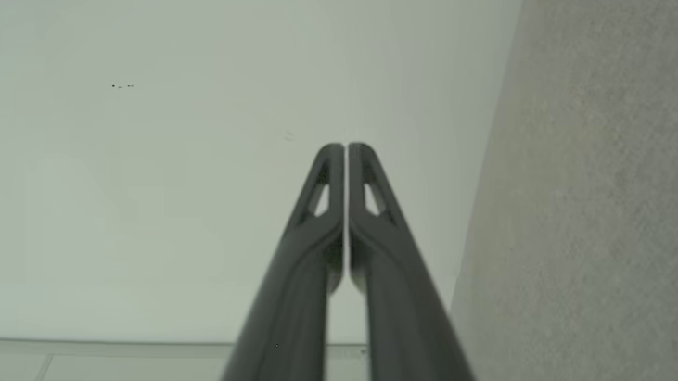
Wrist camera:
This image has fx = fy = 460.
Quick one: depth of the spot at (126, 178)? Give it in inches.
About 21.3 in
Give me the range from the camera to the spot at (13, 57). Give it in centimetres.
About 44.8 cm
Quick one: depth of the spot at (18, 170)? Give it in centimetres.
About 52.8 cm
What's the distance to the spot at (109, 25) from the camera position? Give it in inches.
About 17.0 in
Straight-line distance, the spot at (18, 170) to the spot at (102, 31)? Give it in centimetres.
About 21.6 cm
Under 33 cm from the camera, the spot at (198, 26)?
No
